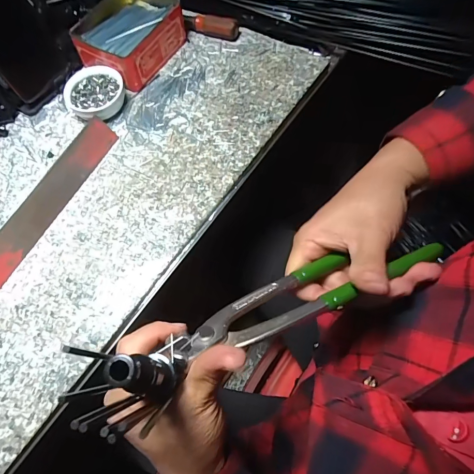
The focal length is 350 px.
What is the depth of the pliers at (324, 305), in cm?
23.3
